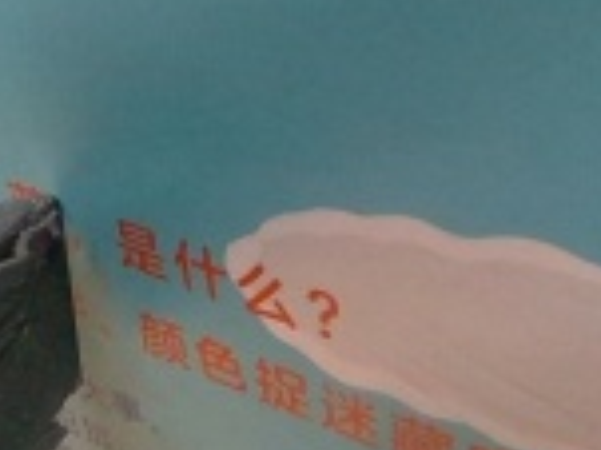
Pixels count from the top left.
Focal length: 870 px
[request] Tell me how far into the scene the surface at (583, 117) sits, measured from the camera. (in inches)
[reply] Looks like 2.5 in.
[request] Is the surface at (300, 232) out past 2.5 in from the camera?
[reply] Yes
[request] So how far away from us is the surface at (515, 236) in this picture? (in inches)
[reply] Close to 2.7 in.
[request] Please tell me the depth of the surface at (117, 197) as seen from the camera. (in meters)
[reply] Looks like 0.092 m.
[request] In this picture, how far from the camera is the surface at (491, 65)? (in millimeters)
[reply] About 64 mm.
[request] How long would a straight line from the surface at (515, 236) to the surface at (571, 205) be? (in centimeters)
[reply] Just about 0.6 cm.
